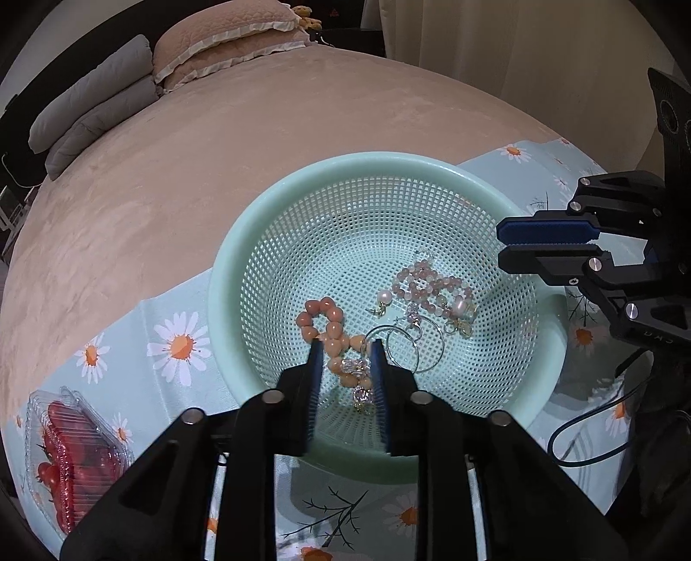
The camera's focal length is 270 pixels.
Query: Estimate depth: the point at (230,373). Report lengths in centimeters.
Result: ~10.6 centimeters
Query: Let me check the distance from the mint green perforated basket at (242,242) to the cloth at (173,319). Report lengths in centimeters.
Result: ~11.0 centimeters
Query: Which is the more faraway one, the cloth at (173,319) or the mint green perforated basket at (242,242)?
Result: The cloth
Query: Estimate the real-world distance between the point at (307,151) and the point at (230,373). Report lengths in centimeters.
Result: ~29.1 centimeters
